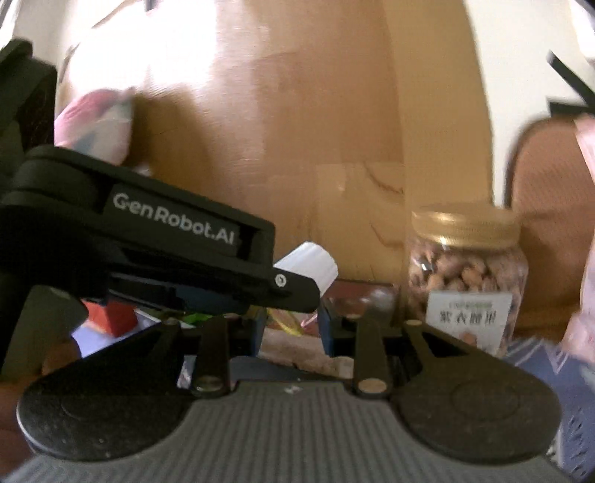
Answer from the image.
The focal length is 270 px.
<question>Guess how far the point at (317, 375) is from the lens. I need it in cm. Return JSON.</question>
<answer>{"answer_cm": 13.0}</answer>
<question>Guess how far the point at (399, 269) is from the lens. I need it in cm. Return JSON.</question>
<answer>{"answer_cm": 26.3}</answer>
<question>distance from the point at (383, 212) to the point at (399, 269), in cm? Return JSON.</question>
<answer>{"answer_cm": 6.1}</answer>
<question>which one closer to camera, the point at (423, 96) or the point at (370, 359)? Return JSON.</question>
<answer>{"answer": "point at (370, 359)"}</answer>
